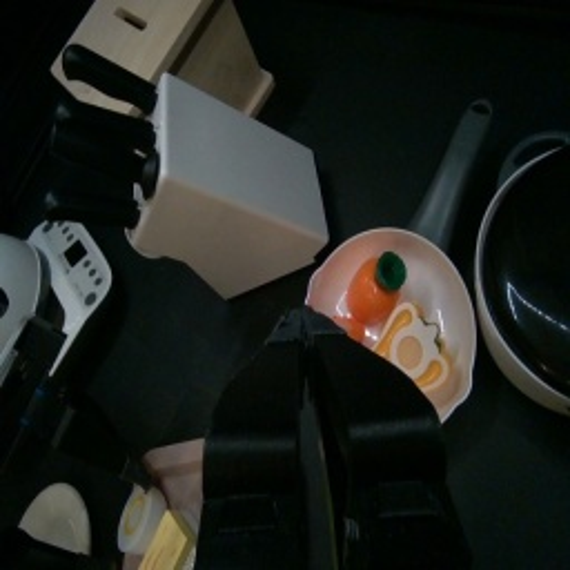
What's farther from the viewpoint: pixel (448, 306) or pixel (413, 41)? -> pixel (413, 41)
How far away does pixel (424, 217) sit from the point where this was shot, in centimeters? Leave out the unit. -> 31.5
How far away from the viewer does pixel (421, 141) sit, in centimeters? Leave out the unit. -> 37.6
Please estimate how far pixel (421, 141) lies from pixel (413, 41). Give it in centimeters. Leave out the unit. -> 11.6
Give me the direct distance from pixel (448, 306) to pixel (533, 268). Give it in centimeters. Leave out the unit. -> 6.3
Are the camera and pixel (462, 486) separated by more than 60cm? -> No
